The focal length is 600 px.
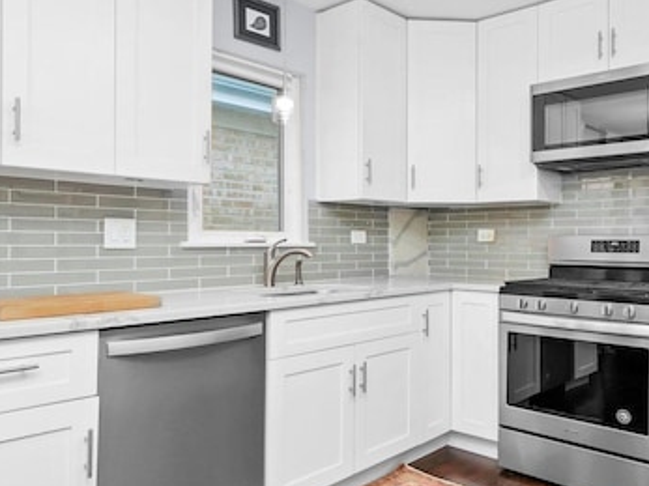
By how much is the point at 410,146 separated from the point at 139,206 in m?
1.53

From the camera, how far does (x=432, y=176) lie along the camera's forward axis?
133 inches

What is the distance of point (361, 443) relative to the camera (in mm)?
2656

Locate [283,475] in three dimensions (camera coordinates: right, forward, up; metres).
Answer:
(-0.15, 2.34, -0.89)

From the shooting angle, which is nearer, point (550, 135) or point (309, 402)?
point (309, 402)

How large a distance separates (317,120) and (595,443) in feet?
6.95

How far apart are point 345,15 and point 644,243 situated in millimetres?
1947

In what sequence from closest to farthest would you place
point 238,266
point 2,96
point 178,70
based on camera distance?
point 2,96
point 178,70
point 238,266

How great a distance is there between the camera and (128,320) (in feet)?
6.21

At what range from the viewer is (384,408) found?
2.77 meters

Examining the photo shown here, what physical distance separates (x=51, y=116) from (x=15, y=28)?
0.90ft

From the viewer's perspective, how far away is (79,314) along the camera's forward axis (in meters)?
1.93

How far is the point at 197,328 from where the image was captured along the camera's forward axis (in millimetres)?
2069

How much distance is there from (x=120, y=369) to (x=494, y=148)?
225 centimetres

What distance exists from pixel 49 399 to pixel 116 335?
9.5 inches

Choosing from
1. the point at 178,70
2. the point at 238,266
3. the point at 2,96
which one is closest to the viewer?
the point at 2,96

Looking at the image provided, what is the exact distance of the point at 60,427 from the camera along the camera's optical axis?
5.83ft

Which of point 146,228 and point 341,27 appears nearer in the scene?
point 146,228

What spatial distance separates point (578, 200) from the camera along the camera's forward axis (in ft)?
10.6

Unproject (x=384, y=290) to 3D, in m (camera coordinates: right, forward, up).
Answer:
(0.28, 2.77, -0.22)

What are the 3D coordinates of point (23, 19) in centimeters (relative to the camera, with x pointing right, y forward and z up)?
(-92, 202, 70)

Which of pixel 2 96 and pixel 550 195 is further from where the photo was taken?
pixel 550 195

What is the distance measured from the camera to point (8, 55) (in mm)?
1991
